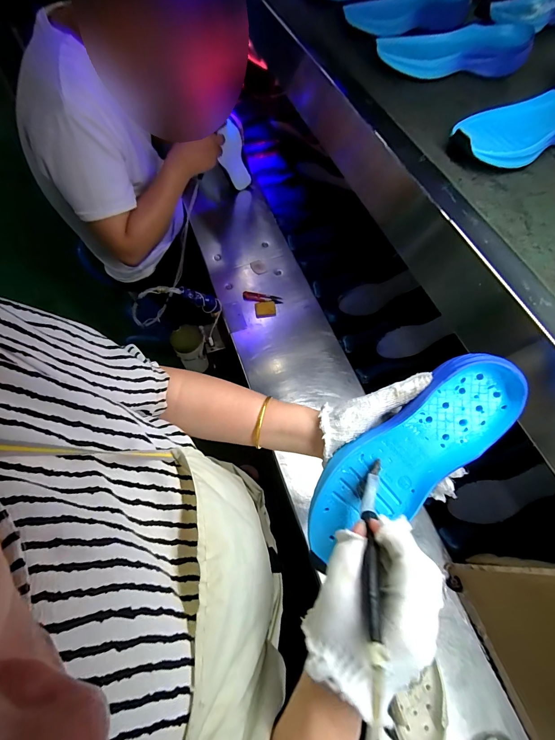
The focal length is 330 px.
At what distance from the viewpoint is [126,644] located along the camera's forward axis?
0.541ft

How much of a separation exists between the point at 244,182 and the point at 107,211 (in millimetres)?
469

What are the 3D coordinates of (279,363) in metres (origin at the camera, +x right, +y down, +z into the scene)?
(0.006, -0.016, 0.766)

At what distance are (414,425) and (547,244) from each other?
10.48 inches

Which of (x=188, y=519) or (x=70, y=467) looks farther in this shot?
(x=188, y=519)

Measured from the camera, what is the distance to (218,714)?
202 millimetres

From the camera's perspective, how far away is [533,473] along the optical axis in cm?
64.7

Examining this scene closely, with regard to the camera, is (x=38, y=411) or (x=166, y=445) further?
(x=166, y=445)

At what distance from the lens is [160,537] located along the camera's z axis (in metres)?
0.232

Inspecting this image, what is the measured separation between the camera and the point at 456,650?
0.548 m

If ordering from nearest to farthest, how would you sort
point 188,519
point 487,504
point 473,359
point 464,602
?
1. point 188,519
2. point 473,359
3. point 464,602
4. point 487,504

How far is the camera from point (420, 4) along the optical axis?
60.2cm

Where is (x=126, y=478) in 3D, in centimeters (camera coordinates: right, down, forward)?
(-10.5, 7.6, 23.1)

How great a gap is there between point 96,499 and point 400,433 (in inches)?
10.48

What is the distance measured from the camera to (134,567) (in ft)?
0.614

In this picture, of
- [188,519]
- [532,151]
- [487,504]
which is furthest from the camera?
[487,504]

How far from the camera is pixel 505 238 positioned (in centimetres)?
37.5

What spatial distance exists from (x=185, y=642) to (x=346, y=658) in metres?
0.108

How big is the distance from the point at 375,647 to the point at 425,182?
1.539 ft

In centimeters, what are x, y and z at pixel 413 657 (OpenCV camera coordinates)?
(8.8, 18.6, 21.4)

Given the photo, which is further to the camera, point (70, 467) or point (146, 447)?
point (146, 447)

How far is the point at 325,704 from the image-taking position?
0.722 ft

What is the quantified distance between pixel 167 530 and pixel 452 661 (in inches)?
23.75
